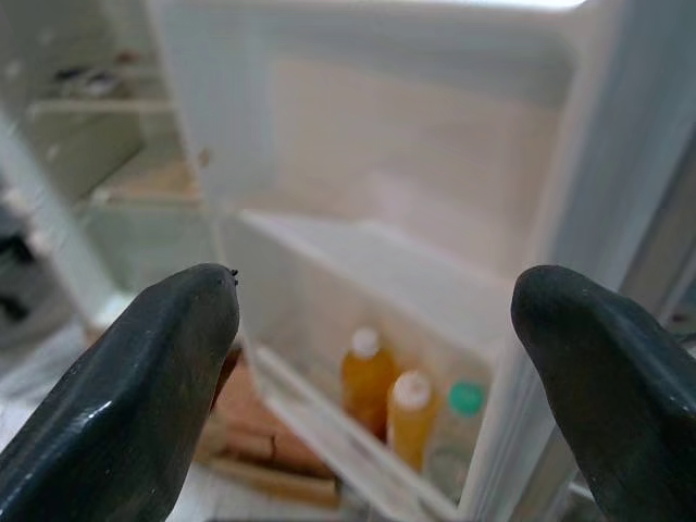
Relative to the camera, the green-capped bottle @ 463,419 sits at a depth of 42.2 centimeters.
From the viewpoint of this photo, pixel 622,485 is 6.8 centimeters away.
Between the green-capped bottle @ 463,419 and pixel 632,375, the distance is 38.9 centimeters.
Between pixel 487,495 and pixel 175,483, the one more in the foreground is pixel 175,483.
A straight line from pixel 622,485 to pixel 487,495 would be 36.6 centimeters long.
From the lens, pixel 595,153 is about 18.6 centimeters away.
